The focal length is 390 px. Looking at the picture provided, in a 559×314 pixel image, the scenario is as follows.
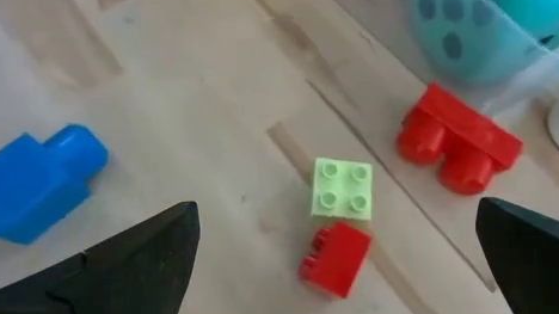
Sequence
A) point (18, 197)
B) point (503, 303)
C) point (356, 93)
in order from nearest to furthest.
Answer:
point (18, 197)
point (503, 303)
point (356, 93)

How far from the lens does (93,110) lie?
0.761 feet

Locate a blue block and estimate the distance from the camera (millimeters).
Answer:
(28,182), 183 millimeters

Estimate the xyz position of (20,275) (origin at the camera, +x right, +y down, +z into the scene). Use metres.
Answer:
(-0.124, 0.057, 0.197)

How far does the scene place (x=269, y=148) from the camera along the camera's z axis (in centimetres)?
23.2

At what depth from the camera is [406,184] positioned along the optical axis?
0.753 ft

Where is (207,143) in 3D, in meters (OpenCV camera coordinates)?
(-0.041, -0.008, 0.230)

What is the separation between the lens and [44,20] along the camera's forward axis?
0.252 m

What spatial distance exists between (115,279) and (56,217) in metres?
0.157

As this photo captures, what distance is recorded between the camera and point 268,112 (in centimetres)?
24.0

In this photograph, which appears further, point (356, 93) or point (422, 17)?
point (356, 93)

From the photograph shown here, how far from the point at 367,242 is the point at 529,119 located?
16.3 cm

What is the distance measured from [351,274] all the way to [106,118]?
16.1cm

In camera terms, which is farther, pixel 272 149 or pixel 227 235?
pixel 272 149

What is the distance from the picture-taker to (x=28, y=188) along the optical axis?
182mm

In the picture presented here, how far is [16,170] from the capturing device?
7.27 inches

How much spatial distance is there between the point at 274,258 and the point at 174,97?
112 mm

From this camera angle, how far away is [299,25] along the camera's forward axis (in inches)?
10.50

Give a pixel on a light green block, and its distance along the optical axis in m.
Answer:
(342, 186), 0.205 m
